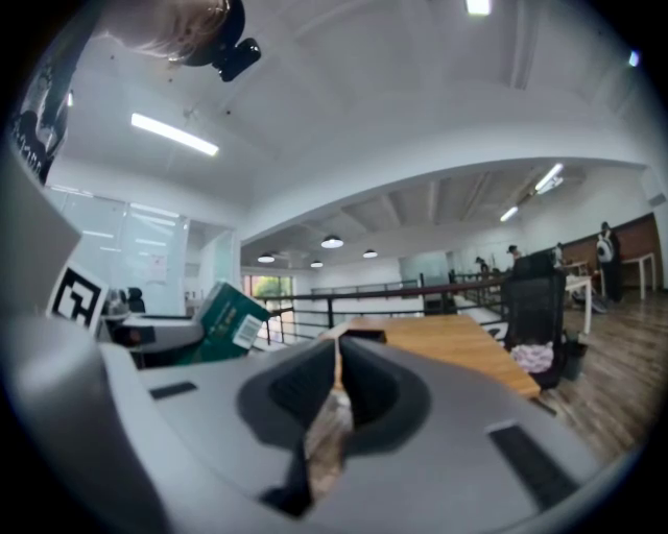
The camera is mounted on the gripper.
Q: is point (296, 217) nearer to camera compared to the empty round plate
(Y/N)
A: empty round plate not visible
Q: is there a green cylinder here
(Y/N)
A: N
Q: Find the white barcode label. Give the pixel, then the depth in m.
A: (247, 330), 0.20 m
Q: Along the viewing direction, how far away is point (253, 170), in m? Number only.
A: 2.87
